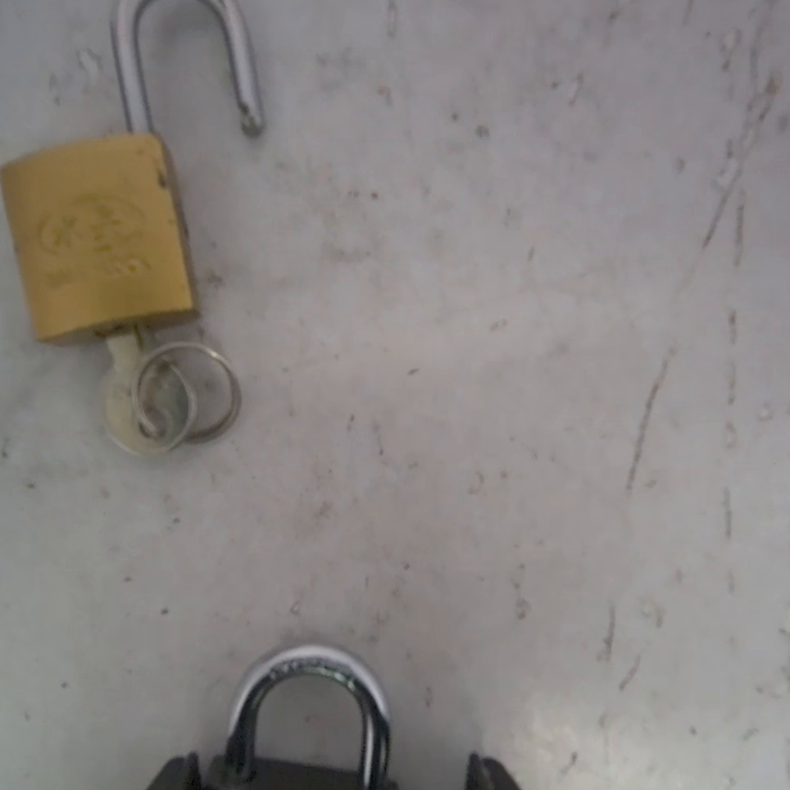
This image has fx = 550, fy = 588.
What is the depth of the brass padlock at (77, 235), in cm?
8.0
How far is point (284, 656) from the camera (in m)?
0.096
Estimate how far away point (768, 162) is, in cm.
8.5
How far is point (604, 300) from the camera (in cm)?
8.8
